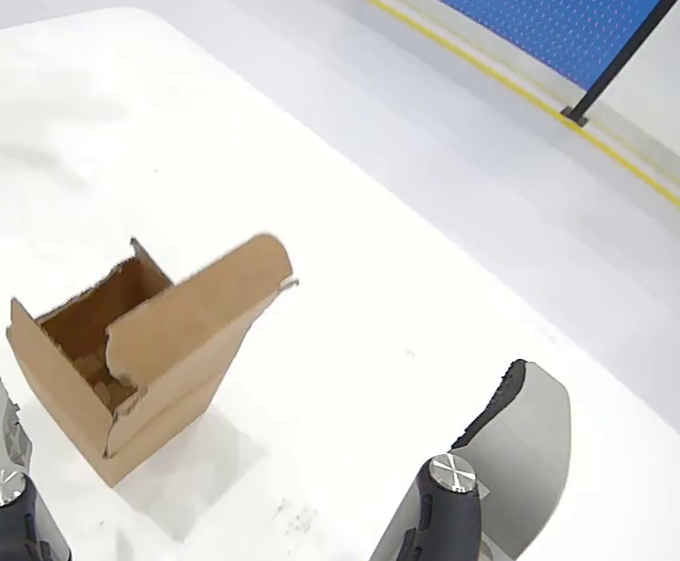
i need the depth for the point at <672, 378>
In cm, please. Just the number.
164
is the camera less than 200 cm away from the point at <664, 134>
Nope
How far back from the lens is the point at <632, 363>, in cm? Just the number.
162
How far away does the point at <609, 356> sit from the point where this was shot, in cm? Just the number.
160
Estimate how far from the lens the point at <116, 486> is. In cm, please. Just the number.
23
I'm trying to figure out if the point at <577, 482> or the point at <28, 243> is closer to the camera. Which?
point at <28, 243>
Give me the direct distance from the point at <28, 243> to the point at <609, 356>. In cm, please. Just the number.
173
